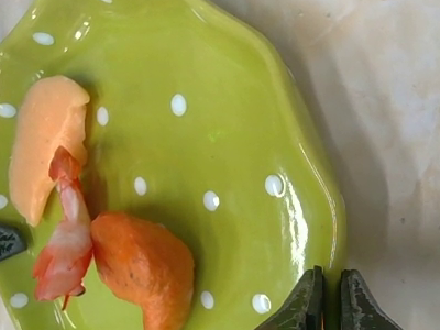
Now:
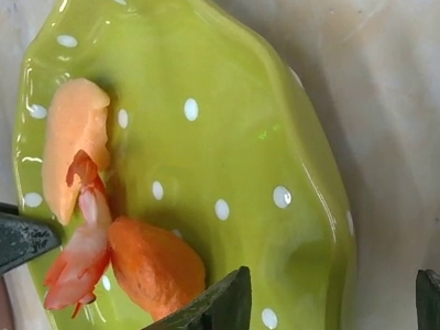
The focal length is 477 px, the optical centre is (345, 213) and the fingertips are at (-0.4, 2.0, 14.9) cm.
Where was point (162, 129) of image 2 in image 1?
[146, 125]
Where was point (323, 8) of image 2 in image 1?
[293, 10]
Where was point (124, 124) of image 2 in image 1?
[104, 122]
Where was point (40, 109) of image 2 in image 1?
[8, 108]
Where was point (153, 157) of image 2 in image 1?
[136, 154]
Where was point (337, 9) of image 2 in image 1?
[306, 12]
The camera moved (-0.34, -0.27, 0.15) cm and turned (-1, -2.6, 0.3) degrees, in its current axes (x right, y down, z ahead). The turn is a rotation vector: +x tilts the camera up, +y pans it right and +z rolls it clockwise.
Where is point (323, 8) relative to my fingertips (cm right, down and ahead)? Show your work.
In image 1: (293, 10)
Lens distortion: small
Corrected for the turn = (293, 10) rotated by (1, 2.6, -0.3) degrees = (313, 1)
Shift in x = 313 - 323 = -10 px
Pixels from centre = 313 - 345 = -32 px
Depth = (focal length · move right - pixels from centre · move ahead) / shift = (477 · (-0.34) - (-32) · 0.15) / (-10) = (-162.18 - (-4.8)) / (-10) = -157.38 / (-10) = 15.7 cm
Right of the camera = (x - centre x) · depth / focal length = (323 - 345) · 15.7 / 477 = -0.7 cm
Down from the camera = (y - centre y) · depth / focal length = (8 - 213) · 15.7 / 477 = -6.7 cm
From the fingertips = (right, down, depth) - fingertips = (-0.7, -6.7, 15.7) - (-0.4, 2.0, 14.9) = (-0.3, -8.7, 0.8) cm
Between the fingers? no
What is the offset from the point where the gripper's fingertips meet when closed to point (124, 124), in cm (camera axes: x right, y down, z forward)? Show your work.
In image 1: (104, 122)
Lens distortion: small
Corrected for the turn = (104, 122) rotated by (1, 2.6, -0.3) degrees = (129, 117)
Shift in y = 117 - 124 = -7 px, too small to triangulate
Depth by eye ≈ 19.2 cm
Right of the camera = (x - centre x) · depth / focal length = (124 - 345) · 19.2 / 477 = -8.9 cm
Down from the camera = (y - centre y) · depth / focal length = (124 - 213) · 19.2 / 477 = -3.6 cm
From the fingertips = (right, down, depth) - fingertips = (-8.9, -3.6, 19.2) - (-0.4, 2.0, 14.9) = (-8.5, -5.6, 4.3) cm
Between the fingers? no
